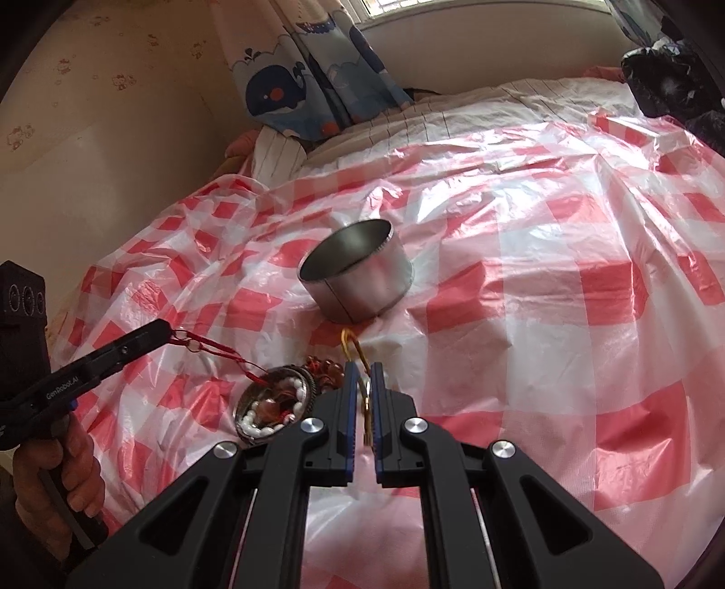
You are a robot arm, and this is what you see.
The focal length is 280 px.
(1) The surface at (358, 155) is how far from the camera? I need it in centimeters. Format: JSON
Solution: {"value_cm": 67.8}
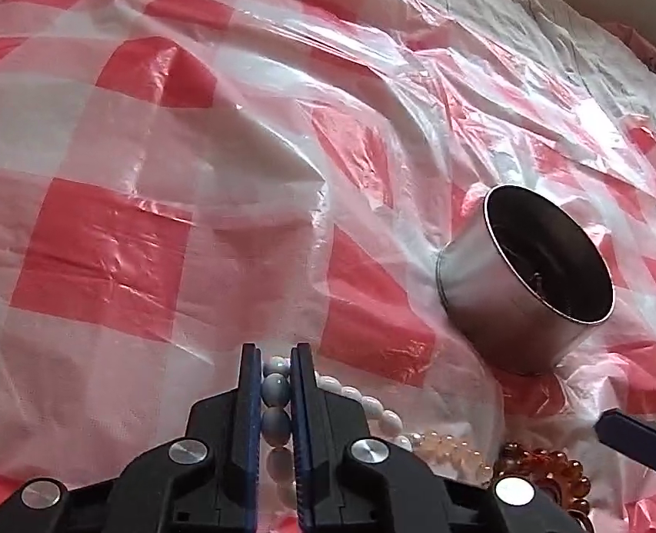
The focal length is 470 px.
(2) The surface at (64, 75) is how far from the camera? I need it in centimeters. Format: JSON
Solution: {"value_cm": 18.0}
